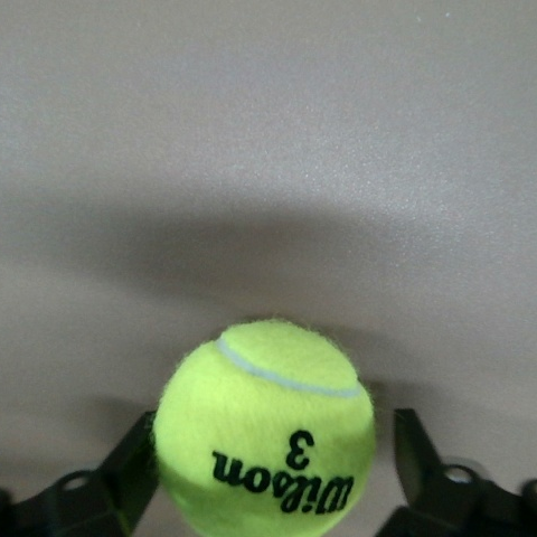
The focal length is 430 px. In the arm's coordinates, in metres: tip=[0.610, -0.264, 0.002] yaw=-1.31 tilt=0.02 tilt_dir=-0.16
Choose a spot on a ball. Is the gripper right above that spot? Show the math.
Ball: pixel (266, 413)
Spot straight below the gripper: (280, 427)
Offset right in the image ≈ -0.001 m
Offset up in the image ≈ 0.028 m
Image right, in the arm's axes = (cos(yaw), sin(yaw)) = (cos(-1.31), sin(-1.31)) = (0.258, -0.966)
Image up, in the arm's axes = (-sin(yaw), cos(yaw)) = (0.966, 0.258)
Move = offset right · image right + offset up · image up = -0.001 · (0.258, -0.966) + 0.028 · (0.966, 0.258) = (0.027, 0.008) m
New position = tip + move = (0.610, -0.264) + (0.027, 0.008) = (0.637, -0.256) m
Distance to move = √(0.027² + 0.008²) = 0.028 m
Lined up (within 0.02 m)? 0.028 ≥ 0.02, so no
